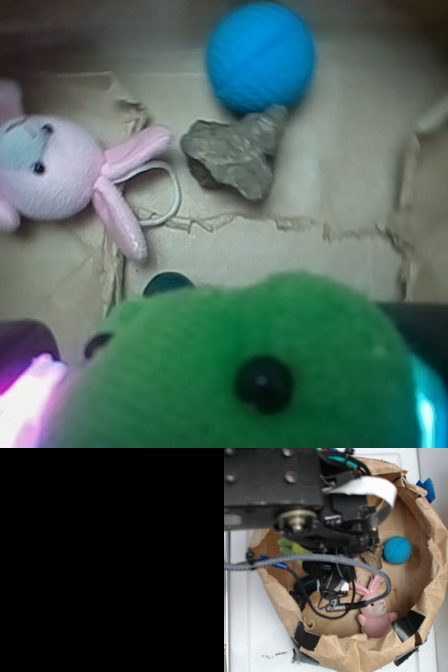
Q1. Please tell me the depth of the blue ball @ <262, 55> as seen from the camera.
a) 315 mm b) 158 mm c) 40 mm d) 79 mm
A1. b

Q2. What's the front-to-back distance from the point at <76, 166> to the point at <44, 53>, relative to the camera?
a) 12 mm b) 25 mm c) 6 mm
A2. b

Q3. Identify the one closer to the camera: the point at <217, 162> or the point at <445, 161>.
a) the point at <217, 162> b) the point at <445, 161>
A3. a

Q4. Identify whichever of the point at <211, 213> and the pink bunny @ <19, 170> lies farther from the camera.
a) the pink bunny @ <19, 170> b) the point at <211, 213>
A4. b

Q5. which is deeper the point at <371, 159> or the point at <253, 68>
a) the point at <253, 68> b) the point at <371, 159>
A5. b

